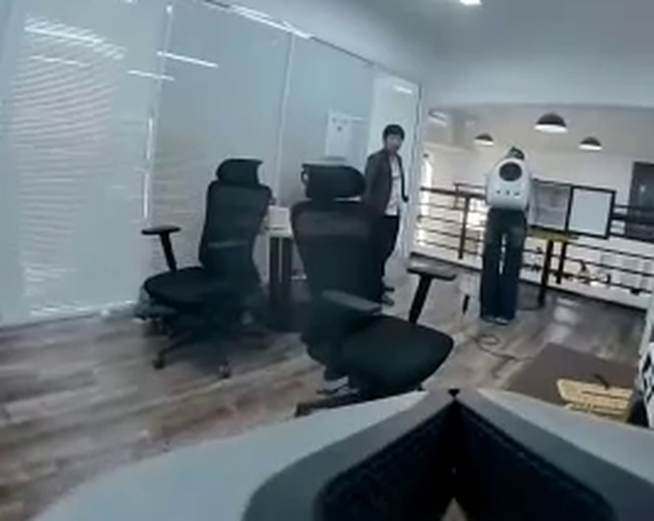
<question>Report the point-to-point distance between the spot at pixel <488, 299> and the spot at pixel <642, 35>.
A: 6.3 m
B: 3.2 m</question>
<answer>B</answer>
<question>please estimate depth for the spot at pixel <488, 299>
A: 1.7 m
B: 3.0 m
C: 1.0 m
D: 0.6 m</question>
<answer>B</answer>
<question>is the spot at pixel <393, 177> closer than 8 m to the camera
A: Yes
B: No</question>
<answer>A</answer>
